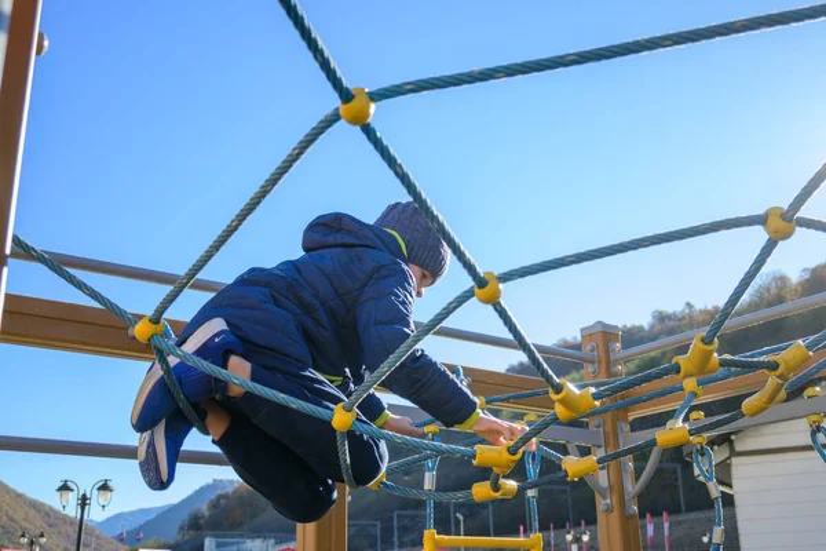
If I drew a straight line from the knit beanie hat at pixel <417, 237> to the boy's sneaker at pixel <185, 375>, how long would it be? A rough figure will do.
Approx. 0.6 m.
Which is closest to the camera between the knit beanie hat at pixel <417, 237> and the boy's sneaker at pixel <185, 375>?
The boy's sneaker.
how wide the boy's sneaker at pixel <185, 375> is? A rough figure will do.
Approx. 0.1 m.
